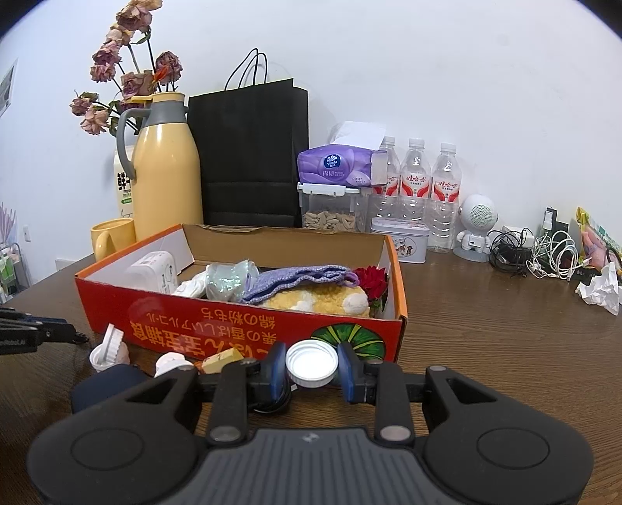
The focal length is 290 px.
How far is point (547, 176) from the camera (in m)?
0.469
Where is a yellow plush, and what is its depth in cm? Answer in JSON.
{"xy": [323, 301], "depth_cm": 24.0}
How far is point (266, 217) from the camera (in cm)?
54.9
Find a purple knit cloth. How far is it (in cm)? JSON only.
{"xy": [296, 278], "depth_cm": 23.4}
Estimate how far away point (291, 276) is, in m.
0.231
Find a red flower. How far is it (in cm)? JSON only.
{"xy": [370, 278], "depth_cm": 30.2}
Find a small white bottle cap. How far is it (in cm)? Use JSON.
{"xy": [311, 363], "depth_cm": 12.3}
